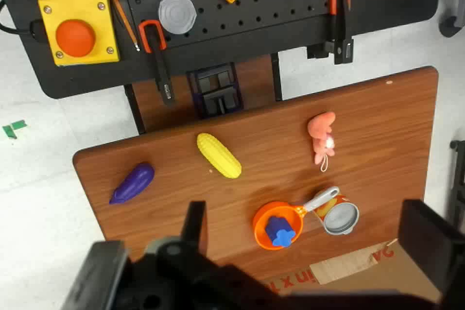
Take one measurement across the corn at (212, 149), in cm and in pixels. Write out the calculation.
Actual size ≈ 8.5 cm
Edges: (198, 135), (238, 176)
Size in the image = √((238 − 198)² + (176 − 135)²) = 57 px
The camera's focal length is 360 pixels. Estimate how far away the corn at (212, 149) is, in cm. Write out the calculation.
Depth = focal length × actual size / size in the image = 360 × 8.5 / 57 = 53.7 cm
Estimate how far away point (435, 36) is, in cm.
134.7
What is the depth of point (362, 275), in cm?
67.5
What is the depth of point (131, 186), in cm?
53.2
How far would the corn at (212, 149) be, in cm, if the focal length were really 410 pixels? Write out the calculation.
Depth = focal length × actual size / size in the image = 410 × 8.5 / 57 = 61.1 cm
